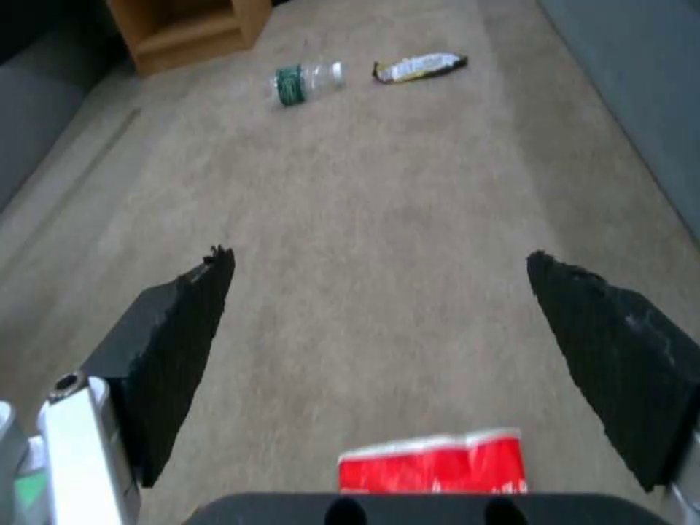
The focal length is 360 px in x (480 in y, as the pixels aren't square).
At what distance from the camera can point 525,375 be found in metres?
0.356

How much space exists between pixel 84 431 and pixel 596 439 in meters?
0.375

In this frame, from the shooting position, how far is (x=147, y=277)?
1.894 ft

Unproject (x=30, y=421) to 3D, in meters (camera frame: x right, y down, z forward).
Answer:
(-0.418, 0.153, 0.460)

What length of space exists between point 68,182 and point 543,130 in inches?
40.25

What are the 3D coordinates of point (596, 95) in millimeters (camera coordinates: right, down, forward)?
(410, -211, 587)

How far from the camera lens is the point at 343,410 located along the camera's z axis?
1.235 feet

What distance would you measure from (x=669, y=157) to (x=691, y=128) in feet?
0.181

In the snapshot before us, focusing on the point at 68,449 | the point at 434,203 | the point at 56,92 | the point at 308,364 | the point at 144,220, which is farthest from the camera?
the point at 56,92

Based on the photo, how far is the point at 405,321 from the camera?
42.2 centimetres

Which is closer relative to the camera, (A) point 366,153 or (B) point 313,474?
(B) point 313,474

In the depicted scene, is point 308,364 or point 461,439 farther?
point 308,364

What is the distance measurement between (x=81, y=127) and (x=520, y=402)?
1254 mm

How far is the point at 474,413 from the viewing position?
34.6 centimetres

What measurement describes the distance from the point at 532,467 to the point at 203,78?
110.2cm

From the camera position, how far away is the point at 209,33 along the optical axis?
3.606 feet

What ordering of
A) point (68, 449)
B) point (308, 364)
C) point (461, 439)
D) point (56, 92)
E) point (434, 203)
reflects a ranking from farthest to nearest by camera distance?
point (56, 92) → point (434, 203) → point (308, 364) → point (461, 439) → point (68, 449)

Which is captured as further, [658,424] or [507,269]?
[507,269]

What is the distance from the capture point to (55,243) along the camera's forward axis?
696 millimetres

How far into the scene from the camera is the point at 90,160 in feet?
2.906

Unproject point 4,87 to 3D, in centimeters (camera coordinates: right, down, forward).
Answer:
(-84.4, -32.4, 86.4)

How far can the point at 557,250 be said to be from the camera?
43.3cm

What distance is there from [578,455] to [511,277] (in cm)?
16.4
